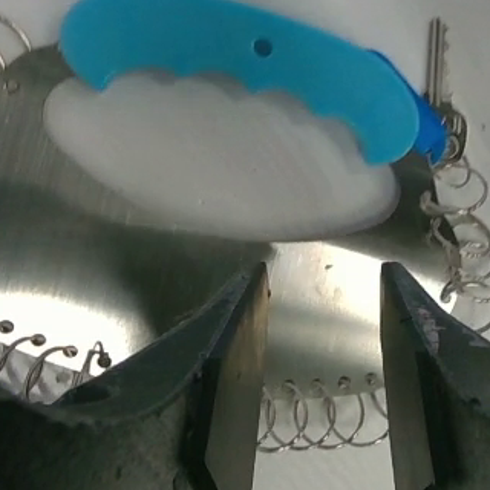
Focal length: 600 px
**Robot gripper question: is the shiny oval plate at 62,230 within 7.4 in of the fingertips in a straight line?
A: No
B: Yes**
B

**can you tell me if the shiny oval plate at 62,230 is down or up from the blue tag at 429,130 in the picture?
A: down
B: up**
A

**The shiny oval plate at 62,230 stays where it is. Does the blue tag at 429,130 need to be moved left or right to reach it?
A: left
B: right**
A

